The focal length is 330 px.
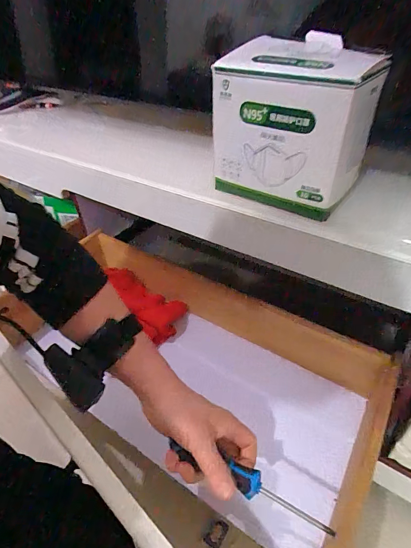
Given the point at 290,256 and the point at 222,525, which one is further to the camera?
the point at 222,525

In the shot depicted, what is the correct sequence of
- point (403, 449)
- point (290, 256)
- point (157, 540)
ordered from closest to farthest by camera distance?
1. point (157, 540)
2. point (290, 256)
3. point (403, 449)

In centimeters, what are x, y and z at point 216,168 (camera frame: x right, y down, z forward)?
(1.3, -12.7, 40.4)

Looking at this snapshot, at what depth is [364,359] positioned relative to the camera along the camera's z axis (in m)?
0.440

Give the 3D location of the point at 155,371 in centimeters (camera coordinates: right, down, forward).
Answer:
(-5.1, 9.9, 34.0)

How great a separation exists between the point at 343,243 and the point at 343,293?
6.4cm

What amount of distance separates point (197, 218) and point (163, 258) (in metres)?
0.161

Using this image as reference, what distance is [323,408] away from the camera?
0.479 m

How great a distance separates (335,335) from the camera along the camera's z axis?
17.64 inches

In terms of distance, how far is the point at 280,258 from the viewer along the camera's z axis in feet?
1.286

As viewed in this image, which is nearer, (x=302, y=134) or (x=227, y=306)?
(x=302, y=134)

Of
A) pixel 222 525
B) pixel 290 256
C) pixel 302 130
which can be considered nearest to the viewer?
pixel 302 130

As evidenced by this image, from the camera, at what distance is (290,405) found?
1.587 ft

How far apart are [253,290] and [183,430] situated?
23.1cm

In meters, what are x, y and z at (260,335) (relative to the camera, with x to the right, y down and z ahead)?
(0.090, 0.100, 0.548)

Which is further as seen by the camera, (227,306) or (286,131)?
(227,306)

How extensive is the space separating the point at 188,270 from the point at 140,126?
1.092 feet

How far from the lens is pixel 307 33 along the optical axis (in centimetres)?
35.1

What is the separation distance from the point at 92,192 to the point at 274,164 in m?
0.306

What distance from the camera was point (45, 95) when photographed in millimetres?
772

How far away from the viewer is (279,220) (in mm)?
367

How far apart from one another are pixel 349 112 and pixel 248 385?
384 millimetres

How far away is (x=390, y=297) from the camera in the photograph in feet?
1.098
